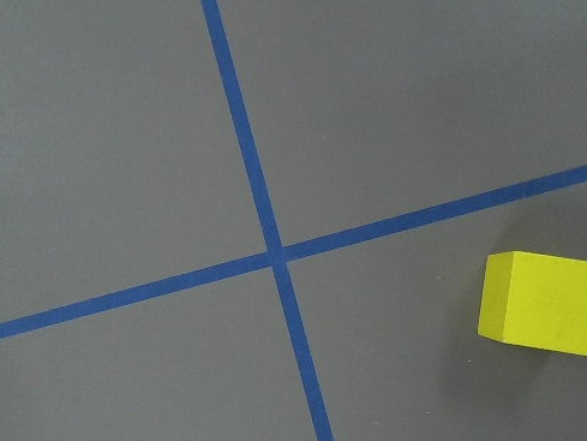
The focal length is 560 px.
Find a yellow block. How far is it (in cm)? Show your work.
Pixel: (543, 301)
Opposite edges: (535, 347), (548, 256)
Apparent size = √((548 − 535)² + (347 − 256)²) = 92 px
Physical size ≈ 4.9 cm
Distance from the camera = focal length × physical size / apparent size = 560 × 4.9 / 92 = 29.8 cm
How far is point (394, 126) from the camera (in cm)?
35.6
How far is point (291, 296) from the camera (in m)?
0.360
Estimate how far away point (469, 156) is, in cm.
35.3
